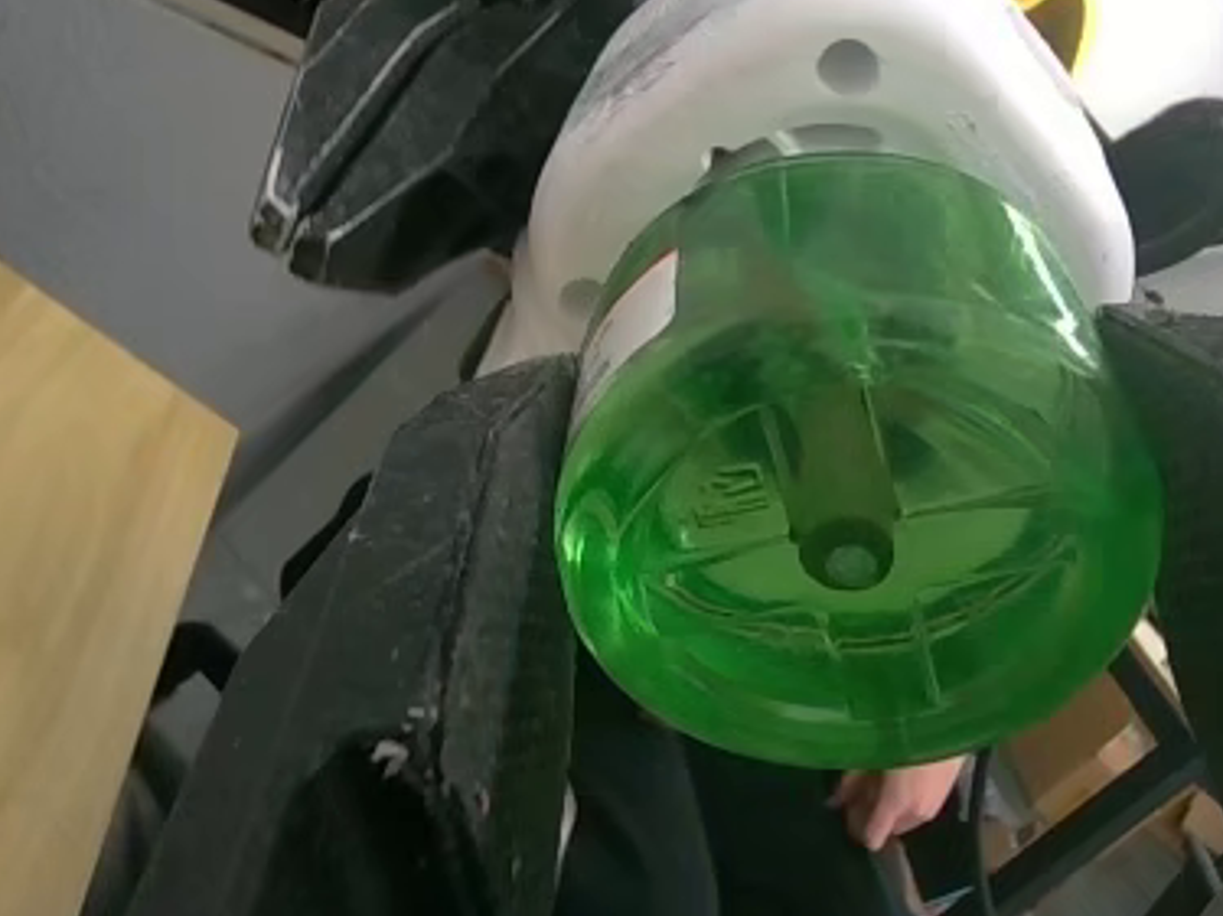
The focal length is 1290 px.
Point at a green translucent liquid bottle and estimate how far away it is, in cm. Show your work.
Pixel: (856, 503)
Endpoints: (565, 461), (1146, 461)
Apparent span = 1146 - 565 = 581 px
True span: about 4.1 cm
Depth = focal length * true span / apparent span = 1290 * 4.1 / 581 = 9.1 cm
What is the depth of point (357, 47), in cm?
14.3
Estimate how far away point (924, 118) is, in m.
0.122
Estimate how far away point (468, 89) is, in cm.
14.7
